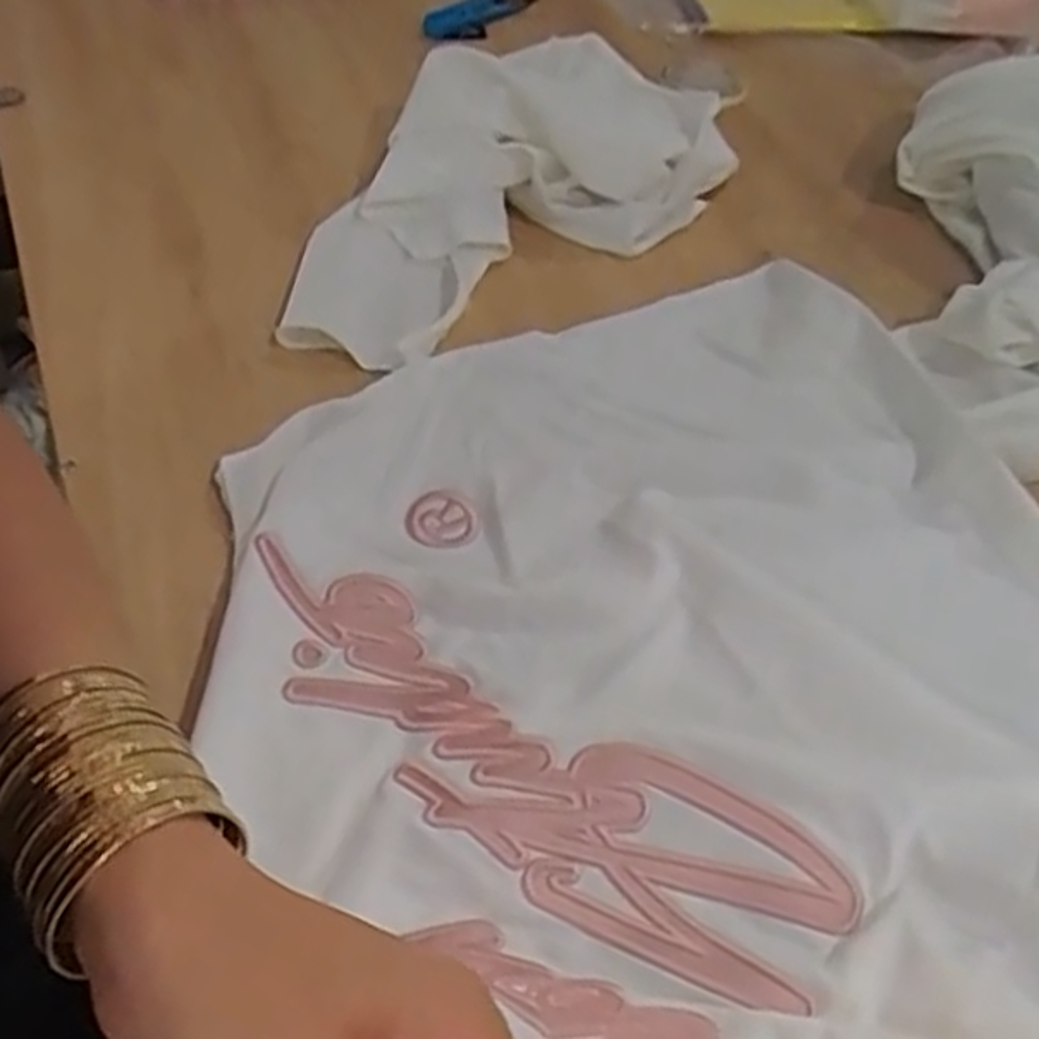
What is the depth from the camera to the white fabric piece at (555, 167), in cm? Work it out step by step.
Edge pixels: (283, 310), (720, 102)
True size parallel to the image plane ~ 30.1 cm
Apparent size = sqrt((720 - 283)**2 + (310 - 102)**2) = 484 px
Focal length ~ 1090 px
Depth = focal length * true size / apparent size = 1090 * 30.1 / 484 = 67.8 cm
